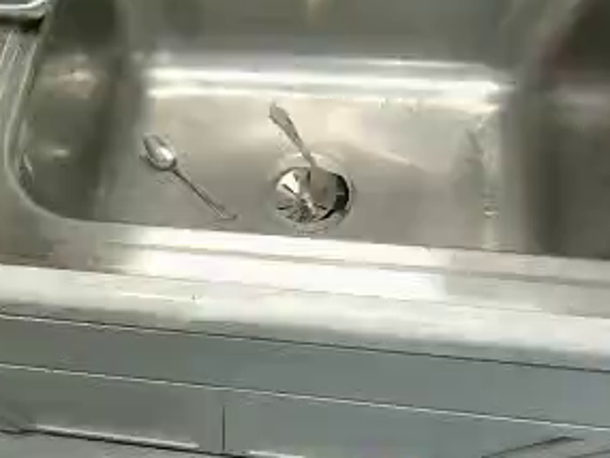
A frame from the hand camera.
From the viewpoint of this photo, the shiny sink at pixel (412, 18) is 0.724 m away.
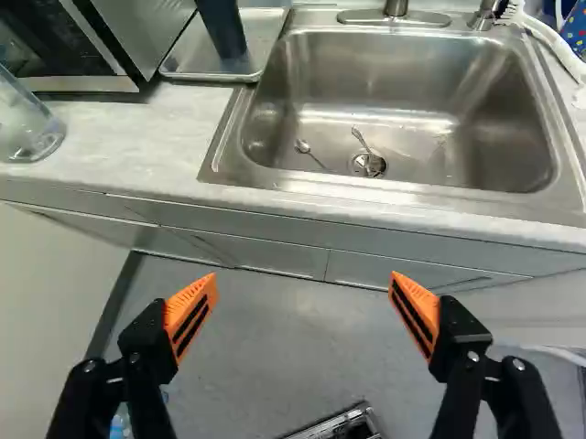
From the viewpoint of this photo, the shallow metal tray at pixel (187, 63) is 0.469 m away.
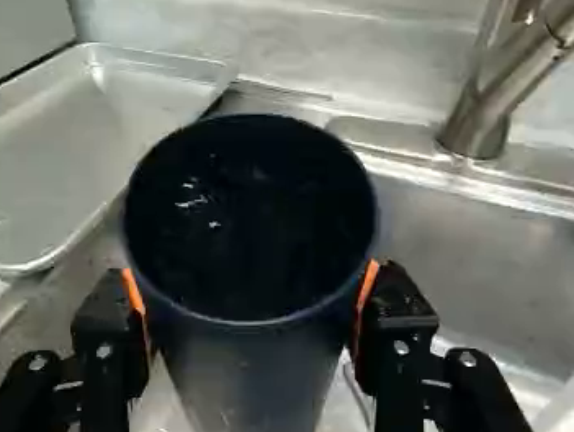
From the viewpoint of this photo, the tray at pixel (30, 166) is 0.345 m away.
